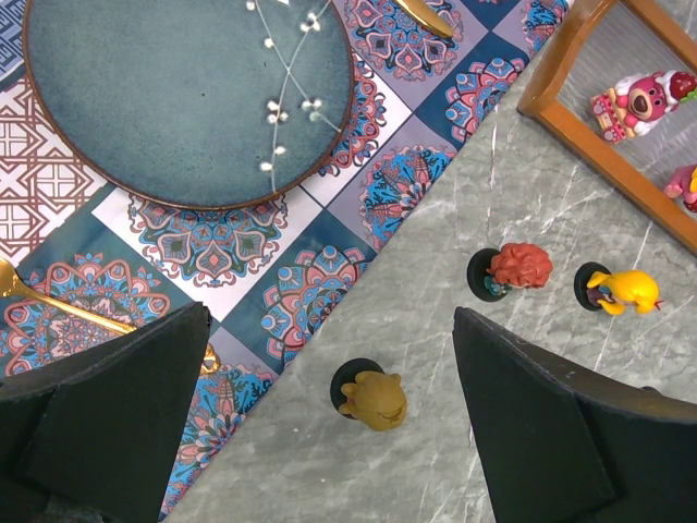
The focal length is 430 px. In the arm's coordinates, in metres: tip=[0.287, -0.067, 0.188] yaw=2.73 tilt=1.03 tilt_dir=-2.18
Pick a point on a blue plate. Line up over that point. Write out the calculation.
Blue plate: at (164, 98)
Spot straight below the gripper: (268, 313)
Error right in the picture ≈ -0.079 m
Error up in the picture ≈ 0.148 m
Picture right, in the arm's axes = (cos(yaw), sin(yaw)) = (cos(2.73), sin(2.73)) = (-0.916, 0.400)
Picture up, in the arm's axes = (-sin(yaw), cos(yaw)) = (-0.400, -0.916)
Move = error right * picture right + error up * picture up = -0.079 * (-0.916, 0.400) + 0.148 * (-0.400, -0.916) = (0.013, -0.167) m
Target = tip + move = (0.287, -0.067) + (0.013, -0.167) = (0.300, -0.234) m
Length of the move = sqrt(0.013^2 + (-0.167)^2) = 0.168 m
Lined up already (within 0.02 m)? 0.168 >= 0.02, so no
